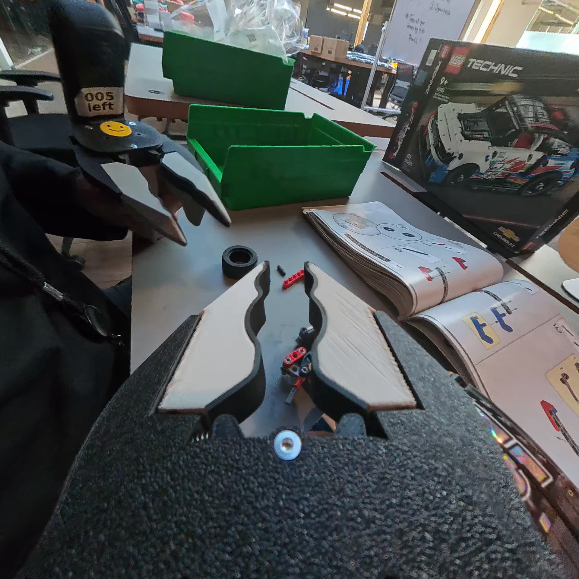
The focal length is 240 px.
### Along the viewing direction, how far away is the spot at (x=64, y=181)? Round it. Use a full sentence.
Along the camera's viewing axis, the spot at (x=64, y=181) is 28 cm out.

### Let me know whether the spot at (x=254, y=137) is farther from the camera than 100 cm. Yes or no?
No

### how far away is the spot at (x=254, y=137) from the spot at (x=276, y=299)
Round it. Use a full sentence.
The direct distance between the spot at (x=276, y=299) and the spot at (x=254, y=137) works out to 42 cm.

### Estimate the camera's range to the spot at (x=276, y=299). Round it. Use a full sentence.
The distance from the camera to the spot at (x=276, y=299) is 29 cm.

### Tell me the distance between the spot at (x=459, y=26) and the spot at (x=64, y=181). Round it. Use a full sentence.
The direct distance between the spot at (x=459, y=26) and the spot at (x=64, y=181) works out to 387 cm.

### From where this photo was taken, how far away is the spot at (x=405, y=124)? Round it. Use a full sentence.
Along the camera's viewing axis, the spot at (x=405, y=124) is 64 cm out.

